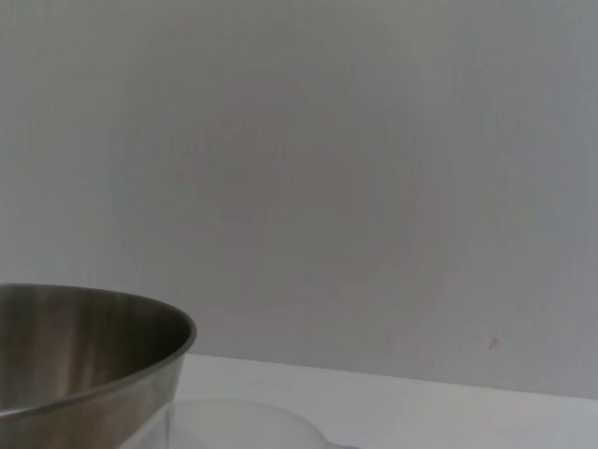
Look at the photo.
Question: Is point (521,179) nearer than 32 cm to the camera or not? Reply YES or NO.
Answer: NO

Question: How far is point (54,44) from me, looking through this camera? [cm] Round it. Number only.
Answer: 50

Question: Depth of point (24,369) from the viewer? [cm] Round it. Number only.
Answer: 33

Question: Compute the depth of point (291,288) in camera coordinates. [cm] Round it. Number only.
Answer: 49

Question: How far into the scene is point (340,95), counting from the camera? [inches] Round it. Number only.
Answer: 18

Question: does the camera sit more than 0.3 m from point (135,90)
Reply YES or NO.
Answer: YES

